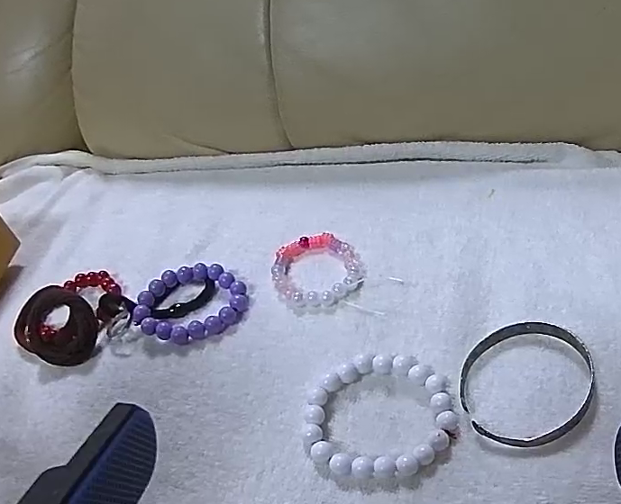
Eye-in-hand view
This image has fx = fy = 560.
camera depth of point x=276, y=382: 26.0 cm
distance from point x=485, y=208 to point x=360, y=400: 14.9 cm
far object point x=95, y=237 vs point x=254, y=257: Point x=95, y=237
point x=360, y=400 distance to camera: 24.4 cm
